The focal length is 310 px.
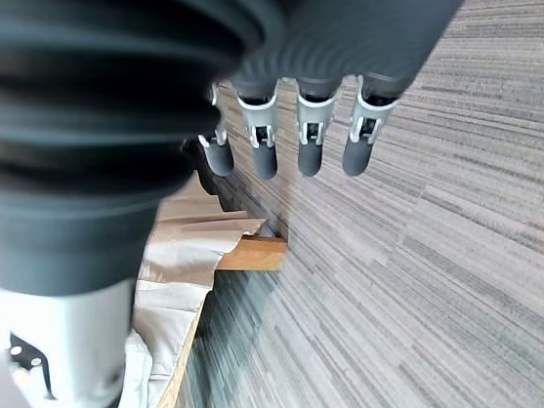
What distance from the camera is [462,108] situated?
601 millimetres

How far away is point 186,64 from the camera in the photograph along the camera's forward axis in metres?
0.064

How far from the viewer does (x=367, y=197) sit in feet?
2.599

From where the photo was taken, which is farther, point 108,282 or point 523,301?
point 523,301

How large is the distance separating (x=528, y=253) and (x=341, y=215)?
437mm

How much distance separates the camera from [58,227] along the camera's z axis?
0.240 feet

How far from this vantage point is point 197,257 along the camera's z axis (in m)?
0.964

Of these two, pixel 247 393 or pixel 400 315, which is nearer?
pixel 400 315

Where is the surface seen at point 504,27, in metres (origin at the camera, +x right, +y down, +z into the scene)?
(0.396, -0.299, 0.546)

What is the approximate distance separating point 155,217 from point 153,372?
113.7cm

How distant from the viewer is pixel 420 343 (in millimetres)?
640

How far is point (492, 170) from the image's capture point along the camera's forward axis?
0.546 metres

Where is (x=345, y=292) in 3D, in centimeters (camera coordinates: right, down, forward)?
(20.1, 24.3, 83.3)

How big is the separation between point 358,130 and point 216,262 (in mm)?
895

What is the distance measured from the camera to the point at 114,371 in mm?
158

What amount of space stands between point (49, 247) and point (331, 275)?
86.5 centimetres

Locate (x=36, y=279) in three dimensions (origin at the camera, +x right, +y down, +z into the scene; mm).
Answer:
(-64, 21, 83)

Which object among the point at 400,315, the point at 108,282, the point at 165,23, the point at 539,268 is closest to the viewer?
the point at 165,23

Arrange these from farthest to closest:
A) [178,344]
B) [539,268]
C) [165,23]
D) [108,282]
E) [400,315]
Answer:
[178,344]
[400,315]
[539,268]
[108,282]
[165,23]

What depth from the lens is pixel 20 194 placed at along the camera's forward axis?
0.064 metres

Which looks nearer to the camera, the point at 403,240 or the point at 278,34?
the point at 278,34

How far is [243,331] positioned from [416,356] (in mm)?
883

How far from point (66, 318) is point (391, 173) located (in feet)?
2.408
